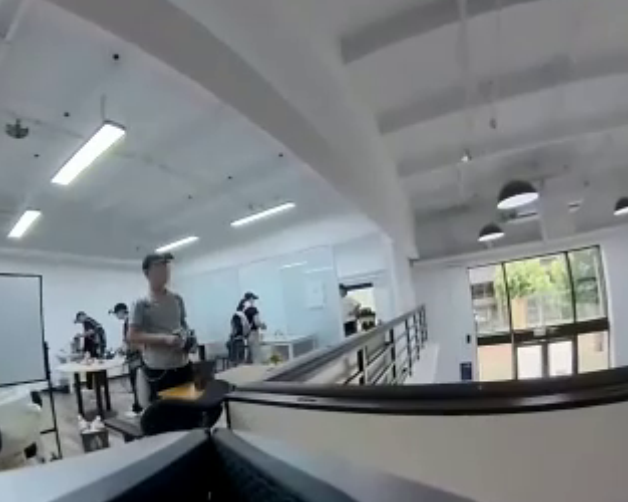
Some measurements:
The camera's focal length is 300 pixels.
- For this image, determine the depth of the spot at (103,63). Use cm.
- 224.6 cm
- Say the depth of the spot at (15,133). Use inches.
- 63.2 in
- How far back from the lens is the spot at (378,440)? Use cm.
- 60.3 cm
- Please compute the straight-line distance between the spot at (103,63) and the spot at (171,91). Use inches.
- 32.8 in
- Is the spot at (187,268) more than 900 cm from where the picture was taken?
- Nope
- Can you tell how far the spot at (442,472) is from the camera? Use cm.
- 54.1 cm
